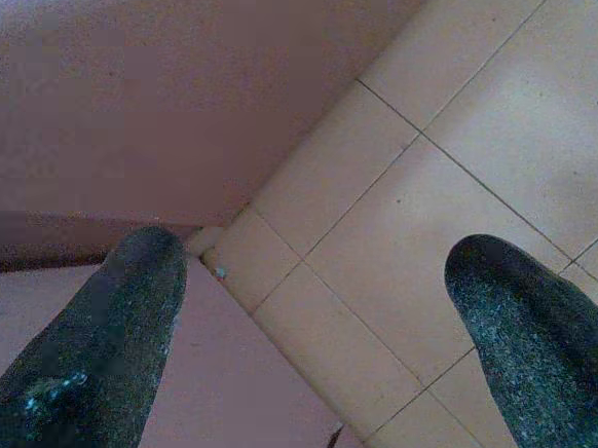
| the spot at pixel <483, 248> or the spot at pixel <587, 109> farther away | the spot at pixel <587, 109> |
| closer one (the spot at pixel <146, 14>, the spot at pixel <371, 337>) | the spot at pixel <146, 14> |
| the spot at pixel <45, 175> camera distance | 350 mm |
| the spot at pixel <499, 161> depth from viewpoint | 667 mm |
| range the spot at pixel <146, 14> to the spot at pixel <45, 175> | 160 mm |
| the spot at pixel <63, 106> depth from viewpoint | 311 mm |
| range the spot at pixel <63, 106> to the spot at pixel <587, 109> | 696 mm |
